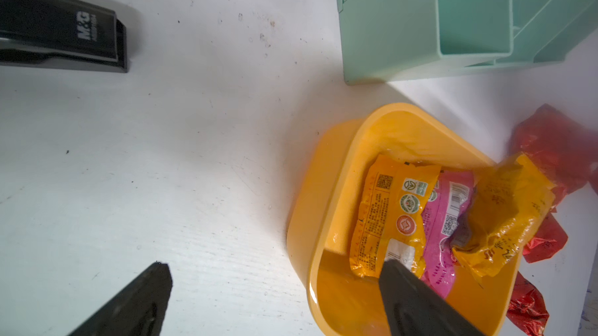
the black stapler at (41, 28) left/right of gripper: left
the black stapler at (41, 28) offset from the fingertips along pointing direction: 58mm
